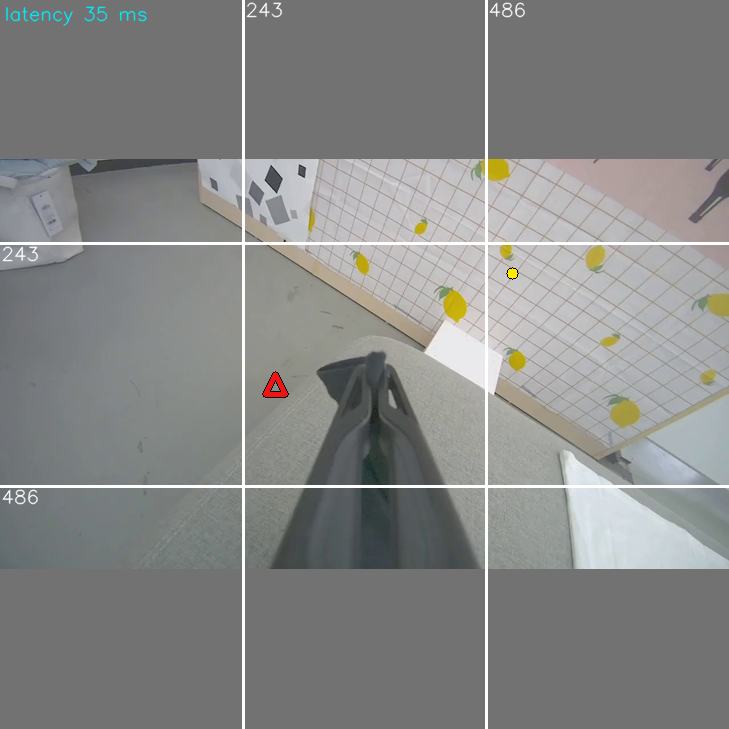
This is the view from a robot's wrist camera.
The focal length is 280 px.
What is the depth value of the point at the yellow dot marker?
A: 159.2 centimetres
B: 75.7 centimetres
B
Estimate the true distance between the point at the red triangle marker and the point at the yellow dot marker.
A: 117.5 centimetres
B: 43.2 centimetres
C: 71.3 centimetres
C
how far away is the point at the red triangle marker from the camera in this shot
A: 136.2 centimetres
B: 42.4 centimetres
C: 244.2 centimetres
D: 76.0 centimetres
D
